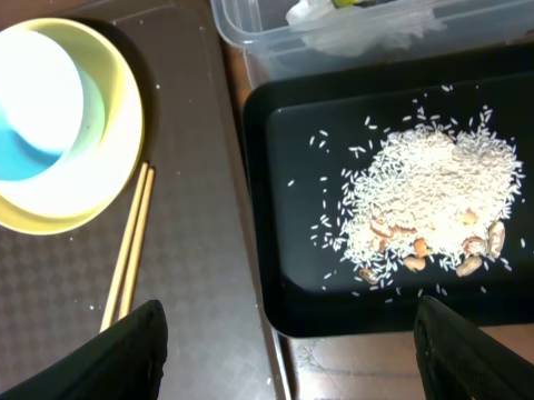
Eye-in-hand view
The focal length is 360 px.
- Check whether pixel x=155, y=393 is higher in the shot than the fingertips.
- no
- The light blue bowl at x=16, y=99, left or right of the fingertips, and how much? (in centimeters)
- left: 24.3 centimeters
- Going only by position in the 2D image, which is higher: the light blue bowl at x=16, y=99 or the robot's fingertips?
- the light blue bowl at x=16, y=99
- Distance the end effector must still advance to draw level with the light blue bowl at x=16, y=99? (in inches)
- 10.1 inches
